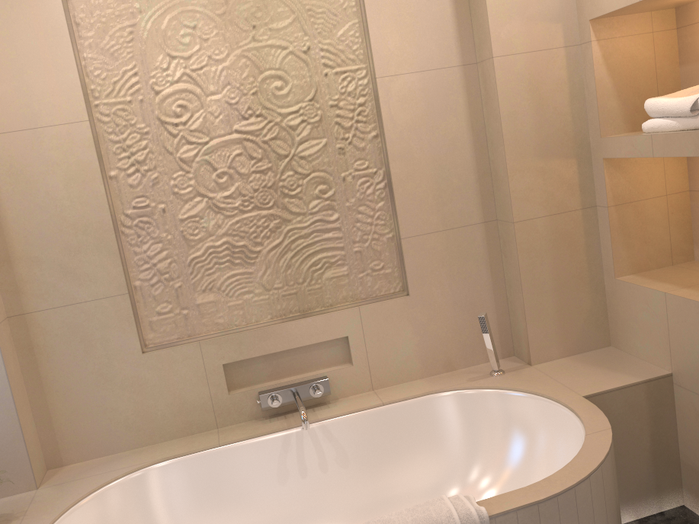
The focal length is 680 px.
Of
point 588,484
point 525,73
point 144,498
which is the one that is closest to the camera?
point 588,484

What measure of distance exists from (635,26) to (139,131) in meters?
1.92

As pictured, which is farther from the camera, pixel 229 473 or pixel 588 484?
pixel 229 473

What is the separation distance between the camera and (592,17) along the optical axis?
251 centimetres

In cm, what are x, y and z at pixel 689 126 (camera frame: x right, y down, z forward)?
(111, -44, 218)

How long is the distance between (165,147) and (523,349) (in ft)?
5.39

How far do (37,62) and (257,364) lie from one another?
1359 mm

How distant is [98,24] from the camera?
7.89ft

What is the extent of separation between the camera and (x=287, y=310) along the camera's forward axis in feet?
8.85

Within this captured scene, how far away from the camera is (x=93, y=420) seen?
2568mm

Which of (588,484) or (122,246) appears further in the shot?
(122,246)

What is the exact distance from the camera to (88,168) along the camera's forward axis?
2.44 m

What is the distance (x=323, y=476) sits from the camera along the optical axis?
2552 mm

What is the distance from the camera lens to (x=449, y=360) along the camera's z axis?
285 centimetres

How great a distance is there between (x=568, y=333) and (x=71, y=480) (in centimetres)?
199

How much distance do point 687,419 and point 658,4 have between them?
1497mm

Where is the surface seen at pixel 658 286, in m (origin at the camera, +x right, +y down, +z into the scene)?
(1.15, 0.09, 2.50)

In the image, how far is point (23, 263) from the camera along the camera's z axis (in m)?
2.44

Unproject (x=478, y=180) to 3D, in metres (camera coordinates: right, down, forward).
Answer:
(0.53, -0.33, 2.76)

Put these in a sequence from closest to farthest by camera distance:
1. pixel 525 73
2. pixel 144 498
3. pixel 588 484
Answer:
pixel 588 484, pixel 144 498, pixel 525 73

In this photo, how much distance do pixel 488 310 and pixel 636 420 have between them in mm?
714

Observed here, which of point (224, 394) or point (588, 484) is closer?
point (588, 484)

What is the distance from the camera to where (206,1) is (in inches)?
97.3
